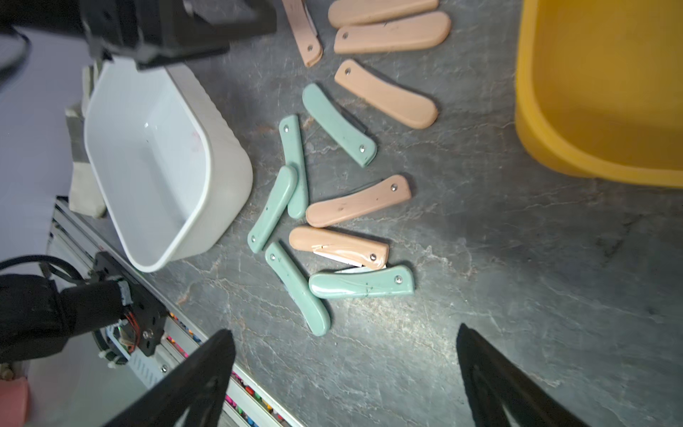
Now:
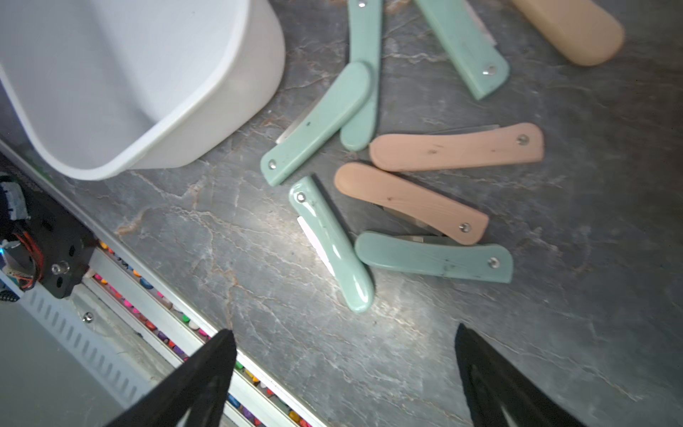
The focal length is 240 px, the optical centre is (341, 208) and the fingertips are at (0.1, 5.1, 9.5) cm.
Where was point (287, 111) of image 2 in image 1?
[259, 202]
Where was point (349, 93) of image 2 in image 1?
[284, 184]
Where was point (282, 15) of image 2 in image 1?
[249, 145]
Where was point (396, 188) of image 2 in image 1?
[325, 238]
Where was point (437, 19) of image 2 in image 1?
[327, 126]
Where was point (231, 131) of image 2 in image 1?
[230, 221]
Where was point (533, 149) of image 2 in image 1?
[402, 191]
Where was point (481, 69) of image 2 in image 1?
[358, 149]
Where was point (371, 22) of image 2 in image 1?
[292, 138]
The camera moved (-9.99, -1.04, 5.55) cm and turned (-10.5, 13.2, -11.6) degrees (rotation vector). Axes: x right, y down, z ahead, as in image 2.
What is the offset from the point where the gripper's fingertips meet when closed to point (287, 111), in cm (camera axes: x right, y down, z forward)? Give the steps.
Match in image 1: (259, 202)
Lens distortion: small
Without the rotation = (259, 202) rotated by (10.5, -13.2, 11.6) degrees = (195, 129)
Parallax in x = 195 - 287 = -92 px
Pixels from centre = 195 - 341 = -146 px
Depth = (focal length * move right - pixels from centre * move ahead) / parallax = (240 * (-9.99) - (-146) * 5.55) / (-92) = (-2397.6 - (-810.3)) / (-92) = -1587.3 / (-92) = 17.3 cm
Right of the camera ~ -4.0 cm
Down from the camera ~ -6.5 cm
Offset = (right, down, depth) - fingertips = (-4.0, -6.5, 17.3) - (0.1, 5.1, 9.5) = (-4.1, -11.6, 7.8) cm
Would closing now pinch that exact spot? no
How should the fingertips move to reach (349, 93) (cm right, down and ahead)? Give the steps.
Match in image 1: (284, 184)
Lens distortion: small
Without the rotation = (284, 184) rotated by (10.5, -13.2, 11.6) degrees = (229, 115)
Parallax in x = 229 - 349 = -120 px
Pixels from centre = 229 - 341 = -112 px
Depth = (focal length * move right - pixels from centre * move ahead) / parallax = (240 * (-9.99) - (-112) * 5.55) / (-120) = (-2397.6 - (-621.6)) / (-120) = -1776 / (-120) = 14.8 cm
Right of the camera ~ 0.5 cm
Down from the camera ~ -6.7 cm
Offset = (right, down, depth) - fingertips = (0.5, -6.7, 14.8) - (0.1, 5.1, 9.5) = (0.4, -11.8, 5.3) cm
Would closing now pinch that exact spot? no
